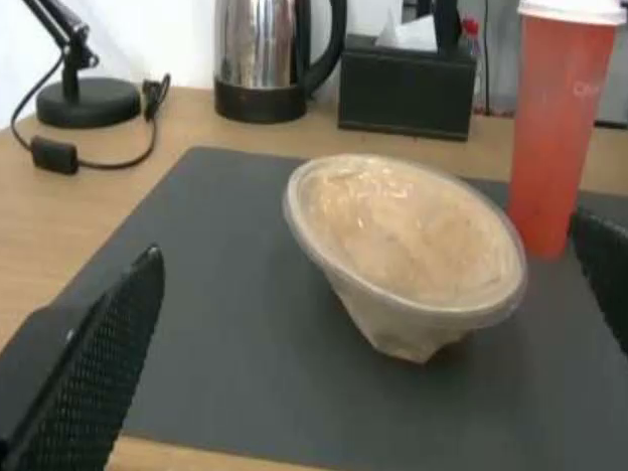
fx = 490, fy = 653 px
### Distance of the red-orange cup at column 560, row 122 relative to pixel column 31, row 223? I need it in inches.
about 19.3 in

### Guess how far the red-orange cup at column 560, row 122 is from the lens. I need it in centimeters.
about 42.4 cm

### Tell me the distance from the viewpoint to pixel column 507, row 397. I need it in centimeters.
about 33.0 cm

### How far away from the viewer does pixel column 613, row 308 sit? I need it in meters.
about 0.106 m

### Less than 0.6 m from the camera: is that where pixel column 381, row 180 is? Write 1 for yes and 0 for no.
1

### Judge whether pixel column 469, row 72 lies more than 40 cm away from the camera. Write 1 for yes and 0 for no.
1

